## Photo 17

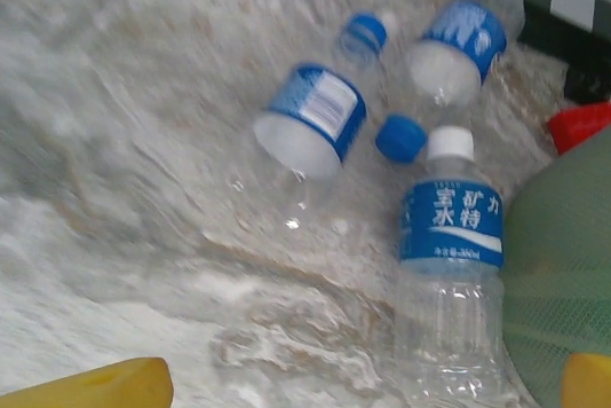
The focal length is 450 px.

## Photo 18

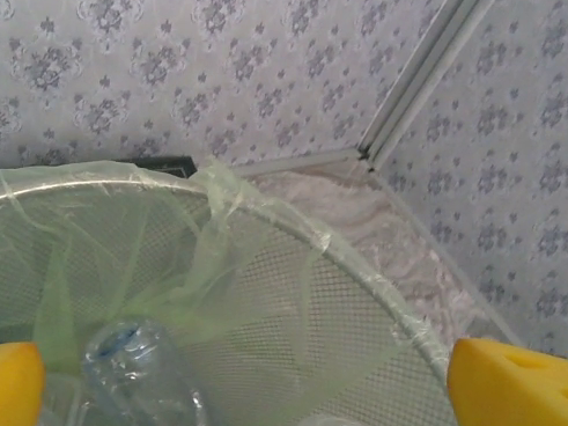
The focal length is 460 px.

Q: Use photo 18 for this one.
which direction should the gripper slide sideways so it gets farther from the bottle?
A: right
